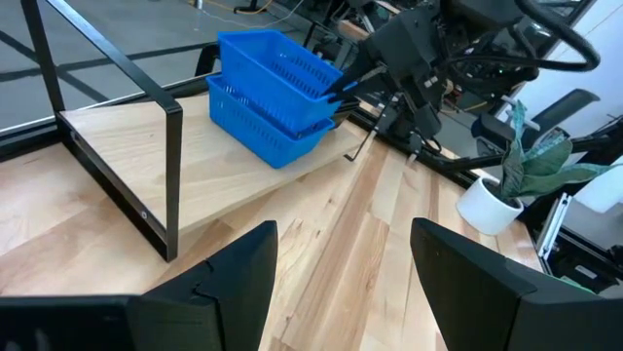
What distance separates the shelf located at (209, 166) from the camera? -> Roughly 0.37 meters from the viewpoint.
what depth is the surface at (210, 35) at -> 2.95 meters or so.
Estimate depth: the surface at (310, 326). -> Maybe 0.32 meters.
Which of the surface at (297, 121) and the surface at (162, 58) is the camera farther from? -> It would be the surface at (162, 58).
delta depth the surface at (118, 28) vs the surface at (45, 217)? -> The surface at (118, 28) is farther by 2.03 meters.
